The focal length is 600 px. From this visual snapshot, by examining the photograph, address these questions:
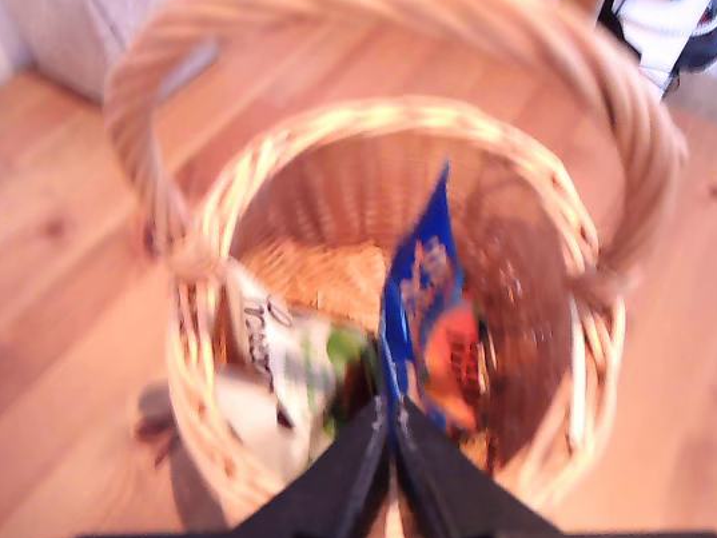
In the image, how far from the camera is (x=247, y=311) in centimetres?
26.4

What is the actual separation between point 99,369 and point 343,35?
34.6 cm

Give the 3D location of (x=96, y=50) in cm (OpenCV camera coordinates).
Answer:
(-18.4, -15.4, 43.5)

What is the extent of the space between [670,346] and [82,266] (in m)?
0.374

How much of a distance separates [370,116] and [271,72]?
23.9cm

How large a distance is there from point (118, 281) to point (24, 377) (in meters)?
0.078

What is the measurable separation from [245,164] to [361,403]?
12.5 cm

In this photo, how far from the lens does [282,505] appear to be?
3.39 inches

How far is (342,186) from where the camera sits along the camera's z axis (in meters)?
0.332

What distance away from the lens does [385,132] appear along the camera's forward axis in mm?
303

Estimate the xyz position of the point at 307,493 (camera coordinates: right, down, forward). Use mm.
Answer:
(-8, 33, 89)

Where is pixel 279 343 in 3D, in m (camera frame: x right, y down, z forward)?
(-0.034, 0.033, 0.262)

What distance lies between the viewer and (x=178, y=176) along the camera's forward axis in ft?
1.459

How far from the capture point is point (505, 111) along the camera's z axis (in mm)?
477

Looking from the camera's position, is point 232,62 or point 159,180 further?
point 232,62

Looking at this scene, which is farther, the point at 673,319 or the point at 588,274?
the point at 673,319

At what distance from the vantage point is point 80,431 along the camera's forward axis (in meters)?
0.338

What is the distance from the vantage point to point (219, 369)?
238 millimetres

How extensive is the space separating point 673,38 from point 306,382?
113.0 centimetres

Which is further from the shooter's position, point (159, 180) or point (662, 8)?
point (662, 8)

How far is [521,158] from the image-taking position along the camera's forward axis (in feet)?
0.929

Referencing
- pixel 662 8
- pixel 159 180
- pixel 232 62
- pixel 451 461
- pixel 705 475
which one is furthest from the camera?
pixel 662 8

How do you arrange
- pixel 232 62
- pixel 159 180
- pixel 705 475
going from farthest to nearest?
pixel 232 62 > pixel 705 475 > pixel 159 180
